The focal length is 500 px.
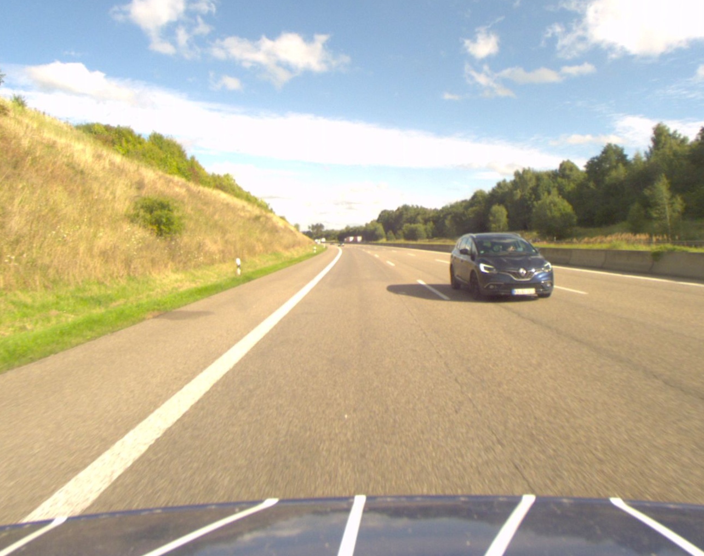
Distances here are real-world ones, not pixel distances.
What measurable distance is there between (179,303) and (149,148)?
59.6 meters

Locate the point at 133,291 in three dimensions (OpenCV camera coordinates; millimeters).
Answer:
(-7624, 431, 17666)

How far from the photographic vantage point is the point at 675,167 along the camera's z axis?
75.8 m

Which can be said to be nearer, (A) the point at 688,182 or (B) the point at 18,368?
(B) the point at 18,368

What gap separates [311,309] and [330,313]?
30.8 inches

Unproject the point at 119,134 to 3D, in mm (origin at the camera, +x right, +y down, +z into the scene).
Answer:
(-28820, -17877, 61378)

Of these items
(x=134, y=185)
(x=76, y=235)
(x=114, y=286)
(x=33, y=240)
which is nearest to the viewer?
(x=33, y=240)

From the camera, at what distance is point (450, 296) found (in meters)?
14.4

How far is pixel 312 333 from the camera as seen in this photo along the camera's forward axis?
30.2ft

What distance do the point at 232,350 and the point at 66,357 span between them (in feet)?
8.48

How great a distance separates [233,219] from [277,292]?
4091 centimetres

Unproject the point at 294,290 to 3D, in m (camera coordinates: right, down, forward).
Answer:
(-2.00, 0.38, 17.45)

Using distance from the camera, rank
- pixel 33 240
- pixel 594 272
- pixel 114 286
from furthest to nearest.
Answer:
pixel 594 272, pixel 114 286, pixel 33 240

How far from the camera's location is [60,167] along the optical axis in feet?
88.1

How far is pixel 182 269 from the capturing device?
2393cm

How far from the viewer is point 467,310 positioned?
37.2ft

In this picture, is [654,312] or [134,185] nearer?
[654,312]

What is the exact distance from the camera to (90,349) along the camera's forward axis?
28.5 ft

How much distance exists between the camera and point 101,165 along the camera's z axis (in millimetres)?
34253

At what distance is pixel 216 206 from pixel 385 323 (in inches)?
1888

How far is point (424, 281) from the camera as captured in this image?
18821 millimetres

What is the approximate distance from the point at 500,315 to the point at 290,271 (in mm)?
18208

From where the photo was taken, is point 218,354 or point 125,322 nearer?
point 218,354
